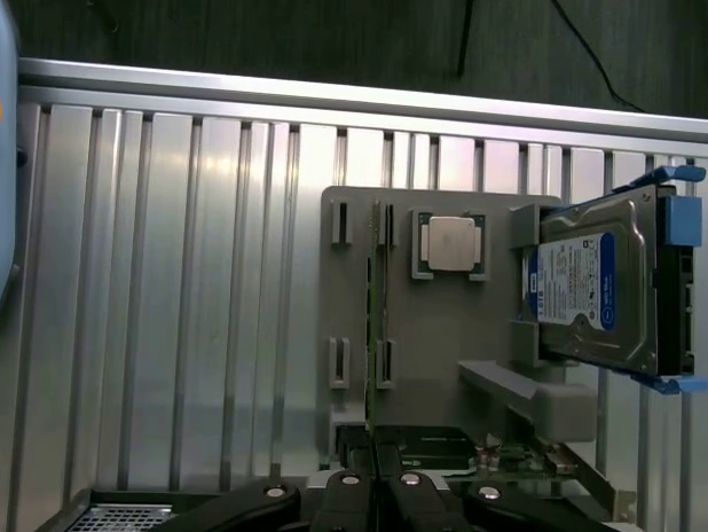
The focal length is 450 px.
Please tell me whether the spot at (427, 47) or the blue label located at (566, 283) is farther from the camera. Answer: The spot at (427, 47)
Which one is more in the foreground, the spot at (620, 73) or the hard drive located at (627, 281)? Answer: The hard drive located at (627, 281)
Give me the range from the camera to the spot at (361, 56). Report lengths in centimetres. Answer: Roughly 126.6 cm
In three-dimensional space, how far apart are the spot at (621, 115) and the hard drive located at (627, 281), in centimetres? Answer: Roughly 23.1 cm
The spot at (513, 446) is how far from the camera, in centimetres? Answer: Roughly 33.0 cm
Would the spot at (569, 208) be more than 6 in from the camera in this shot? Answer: Yes
